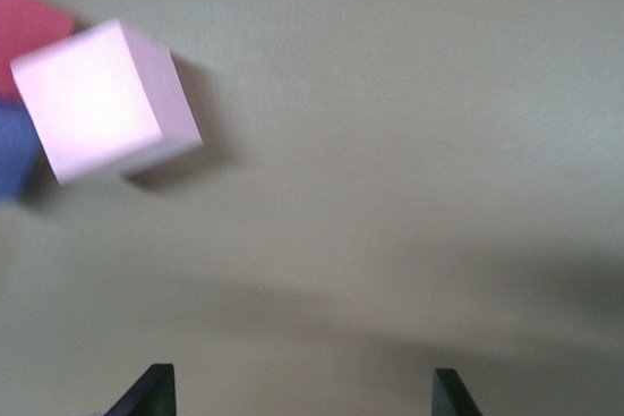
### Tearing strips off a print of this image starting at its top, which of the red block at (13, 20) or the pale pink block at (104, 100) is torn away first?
the red block

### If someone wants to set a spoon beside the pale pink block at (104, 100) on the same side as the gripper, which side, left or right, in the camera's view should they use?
right

